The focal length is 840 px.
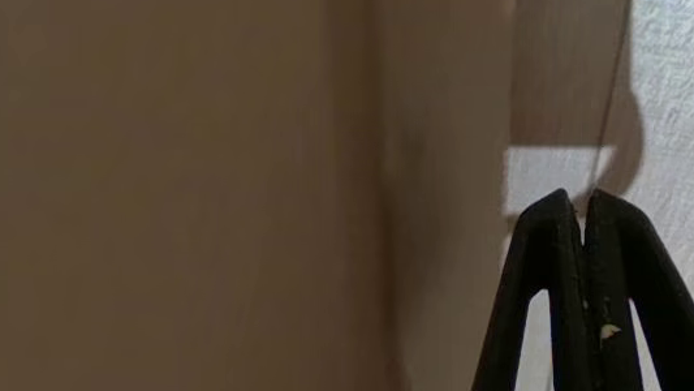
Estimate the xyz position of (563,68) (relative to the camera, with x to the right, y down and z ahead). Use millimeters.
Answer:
(54, -32, 206)

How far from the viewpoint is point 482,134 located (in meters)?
0.199

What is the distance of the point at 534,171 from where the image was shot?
0.215 meters

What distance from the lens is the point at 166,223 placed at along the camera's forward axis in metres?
0.213

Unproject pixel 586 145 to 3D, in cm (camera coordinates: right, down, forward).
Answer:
(6.2, -1.3, 21.0)

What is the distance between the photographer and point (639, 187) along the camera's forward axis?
0.692ft

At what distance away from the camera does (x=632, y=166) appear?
21.0 centimetres

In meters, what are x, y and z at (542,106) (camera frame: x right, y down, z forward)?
(0.050, -0.023, 0.210)

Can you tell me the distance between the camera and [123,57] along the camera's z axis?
0.206 m

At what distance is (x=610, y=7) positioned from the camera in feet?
0.657

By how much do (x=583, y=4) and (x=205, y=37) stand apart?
0.089 meters

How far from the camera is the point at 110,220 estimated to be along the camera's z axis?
22.0 cm

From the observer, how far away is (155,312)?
8.50 inches
